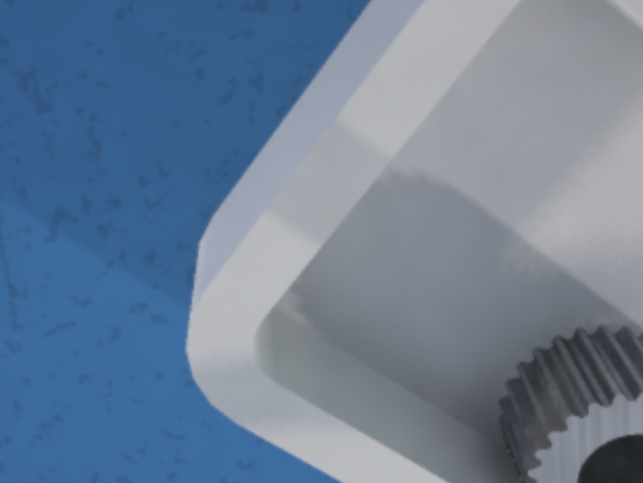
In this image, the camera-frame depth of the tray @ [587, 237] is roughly 12.8 cm.
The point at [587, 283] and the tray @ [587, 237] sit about 0.7 cm from each other.
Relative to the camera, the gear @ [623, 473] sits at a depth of 13.6 cm.
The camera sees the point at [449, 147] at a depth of 12.1 cm.
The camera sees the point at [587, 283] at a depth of 13.1 cm.
